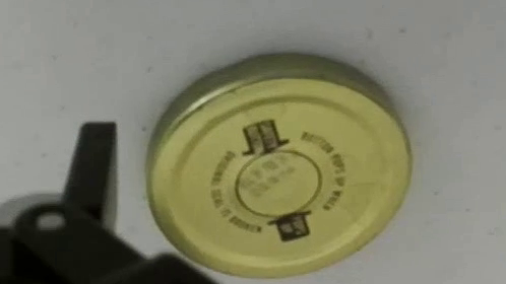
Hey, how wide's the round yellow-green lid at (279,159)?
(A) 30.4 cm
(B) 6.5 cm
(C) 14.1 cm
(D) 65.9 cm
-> B
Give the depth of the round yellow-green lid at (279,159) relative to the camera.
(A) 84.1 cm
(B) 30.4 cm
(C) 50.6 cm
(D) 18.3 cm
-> D
